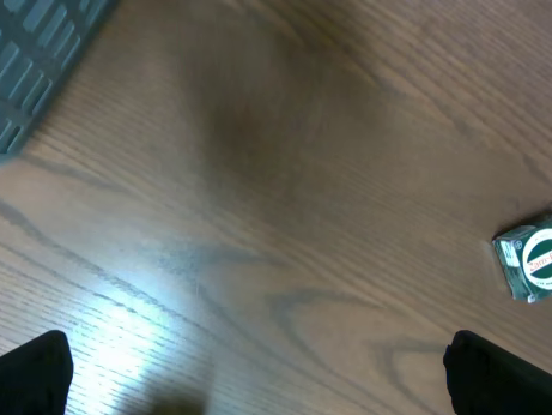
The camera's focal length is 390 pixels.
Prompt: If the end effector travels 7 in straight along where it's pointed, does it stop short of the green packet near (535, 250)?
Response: Yes

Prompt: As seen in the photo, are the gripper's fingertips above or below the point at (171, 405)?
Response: Above

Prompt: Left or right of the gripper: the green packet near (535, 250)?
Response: Right

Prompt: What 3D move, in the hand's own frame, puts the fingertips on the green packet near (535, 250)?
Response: Right by 10.1 in, down by 4.3 in, forward by 9.2 in

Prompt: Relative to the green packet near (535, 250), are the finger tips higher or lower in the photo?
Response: Lower

